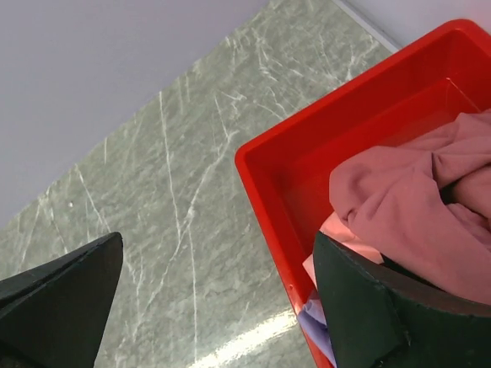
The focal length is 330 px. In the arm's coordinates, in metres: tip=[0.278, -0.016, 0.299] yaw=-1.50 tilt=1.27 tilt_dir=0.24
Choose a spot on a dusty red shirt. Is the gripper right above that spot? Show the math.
Dusty red shirt: at (407, 203)
Going straight down, the gripper lands at: (342, 292)
Gap right in the image ≈ 0.082 m
Gap up in the image ≈ 0.053 m
Image right, in the arm's axes = (cos(yaw), sin(yaw)) = (cos(-1.50), sin(-1.50)) = (0.071, -0.997)
Image up, in the arm's axes = (-sin(yaw), cos(yaw)) = (0.997, 0.071)
Move = gap right × image right + gap up × image up = 0.082 × (0.071, -0.997) + 0.053 × (0.997, 0.071) = (0.059, -0.078) m
New position = tip + move = (0.278, -0.016) + (0.059, -0.078) = (0.337, -0.094) m
Length of the move = √(0.059² + (-0.078)²) = 0.098 m
Lined up (within 0.02 m)? 0.098 ≥ 0.02, so no
